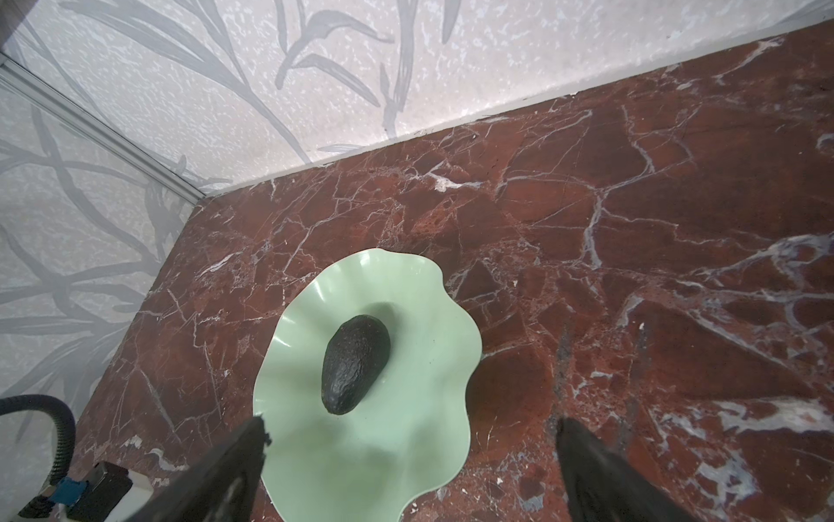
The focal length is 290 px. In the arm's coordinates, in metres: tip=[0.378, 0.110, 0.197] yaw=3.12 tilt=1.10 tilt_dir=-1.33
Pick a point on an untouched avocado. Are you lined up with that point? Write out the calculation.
Untouched avocado: at (357, 352)
Spot straight below the gripper: (507, 451)
Offset right in the image ≈ -0.112 m
Offset up in the image ≈ 0.075 m
Image right, in the arm's axes = (cos(yaw), sin(yaw)) = (cos(3.12), sin(3.12)) = (-1.000, 0.022)
Image up, in the arm's axes = (-sin(yaw), cos(yaw)) = (-0.022, -1.000)
Move = offset right × image right + offset up × image up = -0.112 × (-1.000, 0.022) + 0.075 × (-0.022, -1.000) = (0.110, -0.077) m
New position = tip + move = (0.378, 0.110) + (0.110, -0.077) = (0.488, 0.033) m
Distance to move = √(0.110² + (-0.077)²) = 0.134 m
Lined up (within 0.02 m)? 0.134 ≥ 0.02, so no
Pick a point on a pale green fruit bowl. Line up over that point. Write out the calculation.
Pale green fruit bowl: at (349, 466)
Spot straight below the gripper: (507, 451)
Offset right in the image ≈ -0.135 m
Offset up in the image ≈ -0.009 m
Image right, in the arm's axes = (cos(yaw), sin(yaw)) = (cos(3.12), sin(3.12)) = (-1.000, 0.022)
Image up, in the arm's axes = (-sin(yaw), cos(yaw)) = (-0.022, -1.000)
Move = offset right × image right + offset up × image up = -0.135 × (-1.000, 0.022) + (-0.009) × (-0.022, -1.000) = (0.135, 0.006) m
New position = tip + move = (0.378, 0.110) + (0.135, 0.006) = (0.513, 0.116) m
Distance to move = √(0.135² + 0.006²) = 0.135 m
Lined up to begin with (within 0.02 m)? 0.135 ≥ 0.02, so no
